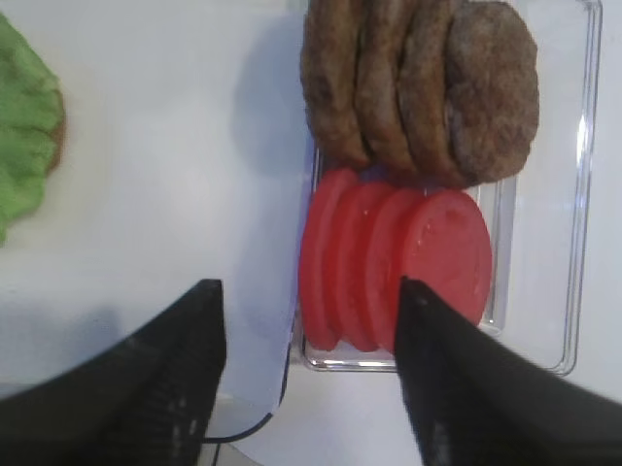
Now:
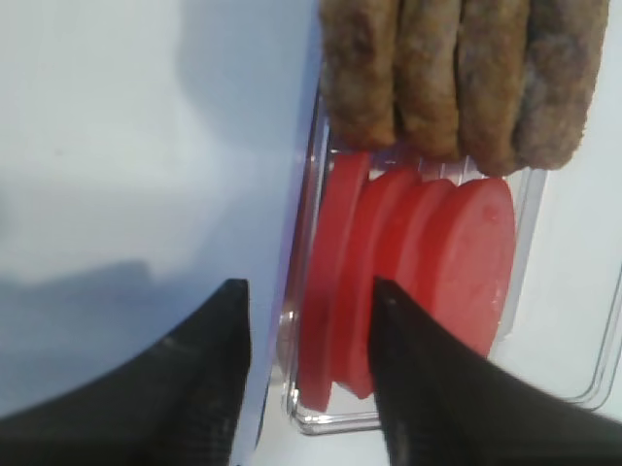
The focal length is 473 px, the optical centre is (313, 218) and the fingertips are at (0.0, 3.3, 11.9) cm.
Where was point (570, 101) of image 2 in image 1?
[479, 123]
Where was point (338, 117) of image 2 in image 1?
[320, 139]
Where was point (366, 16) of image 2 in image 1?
[325, 76]
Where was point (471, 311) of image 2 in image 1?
[450, 293]
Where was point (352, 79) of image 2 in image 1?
[322, 112]
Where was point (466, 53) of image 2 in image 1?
[403, 99]
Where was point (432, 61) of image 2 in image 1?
[378, 104]
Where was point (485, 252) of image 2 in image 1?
[456, 249]
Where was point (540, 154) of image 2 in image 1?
[471, 163]
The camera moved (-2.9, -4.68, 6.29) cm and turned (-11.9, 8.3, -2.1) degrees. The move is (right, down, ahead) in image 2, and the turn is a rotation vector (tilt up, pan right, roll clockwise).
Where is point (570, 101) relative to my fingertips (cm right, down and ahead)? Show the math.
Same point in image 1: (479, 123)
Lens distortion: small
Without the rotation = (479, 123) rotated by (11.9, -8.3, 2.1) degrees = (418, 26)
Shift in x = 418 - 570 = -152 px
Pixels from centre = 418 - 313 = 105 px
Depth = (focal length * move right - pixels from centre * move ahead) / shift = (473 * (-2.9) - 105 * 6.29) / (-152) = (-1371.7 - 660.45) / (-152) = -2032.15 / (-152) = 13.4 cm
Right of the camera = (x - centre x) * depth / focal length = (570 - 313) * 13.4 / 473 = 7.3 cm
Down from the camera = (y - centre y) * depth / focal length = (101 - 218) * 13.4 / 473 = -3.3 cm
Offset = (right, down, depth) - fingertips = (7.3, -3.3, 13.4) - (0.0, 3.3, 11.9) = (7.3, -6.6, 1.5) cm
Is that point where the fingertips would close? no
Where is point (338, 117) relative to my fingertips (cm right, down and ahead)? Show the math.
Same point in image 1: (320, 139)
Lens distortion: small
Without the rotation = (320, 139) rotated by (11.9, -8.3, 2.1) degrees = (254, 31)
Shift in y = 31 - 117 = -86 px
Pixels from centre = 31 - 218 = -187 px
Depth = (focal length * move down - pixels from centre * move ahead) / shift = (473 * (-4.68) - (-187) * 6.29) / (-86) = (-2213.64 - (-1176.23)) / (-86) = -1037.41 / (-86) = 12.1 cm
Right of the camera = (x - centre x) * depth / focal length = (338 - 313) * 12.1 / 473 = 0.6 cm
Down from the camera = (y - centre y) * depth / focal length = (117 - 218) * 12.1 / 473 = -2.6 cm
Offset = (right, down, depth) - fingertips = (0.6, -2.6, 12.1) - (0.0, 3.3, 11.9) = (0.6, -5.9, 0.2) cm
Is that point where the fingertips would close? no
